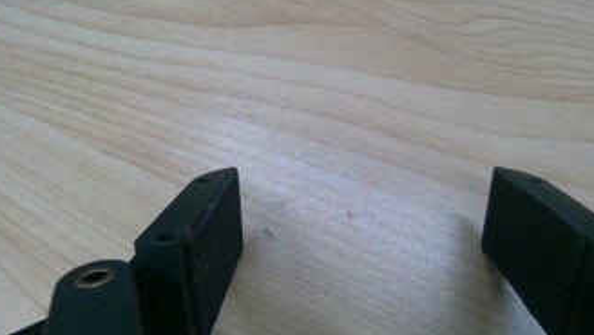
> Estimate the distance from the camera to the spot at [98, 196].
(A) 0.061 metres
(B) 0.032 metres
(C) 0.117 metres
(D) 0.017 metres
(C)
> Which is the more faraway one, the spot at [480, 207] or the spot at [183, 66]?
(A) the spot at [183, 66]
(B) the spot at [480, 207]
(A)
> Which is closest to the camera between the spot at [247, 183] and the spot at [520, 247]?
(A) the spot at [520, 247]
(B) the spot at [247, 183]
(A)
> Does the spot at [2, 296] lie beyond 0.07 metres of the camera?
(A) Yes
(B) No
(A)
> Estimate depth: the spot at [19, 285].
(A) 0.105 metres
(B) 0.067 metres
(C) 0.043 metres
(A)
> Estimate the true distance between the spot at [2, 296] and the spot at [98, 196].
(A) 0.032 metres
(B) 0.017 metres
(A)
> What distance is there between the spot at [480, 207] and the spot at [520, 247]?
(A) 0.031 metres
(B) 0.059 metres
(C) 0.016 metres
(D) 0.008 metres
(A)
